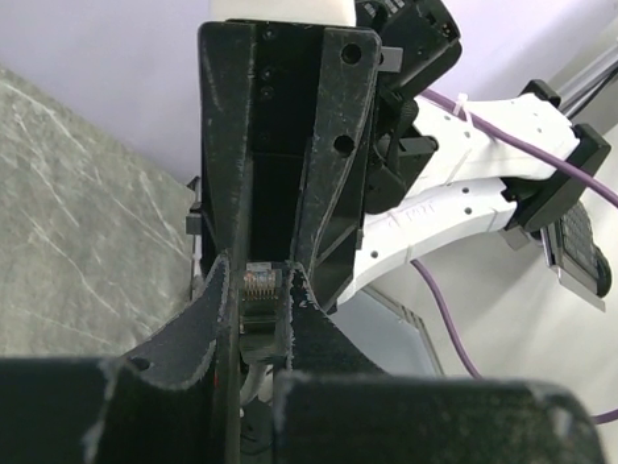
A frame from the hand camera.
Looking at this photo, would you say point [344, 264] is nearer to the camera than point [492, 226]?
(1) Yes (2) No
1
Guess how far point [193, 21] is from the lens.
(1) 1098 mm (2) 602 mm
2
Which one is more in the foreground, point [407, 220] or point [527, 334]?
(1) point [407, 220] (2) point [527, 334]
1
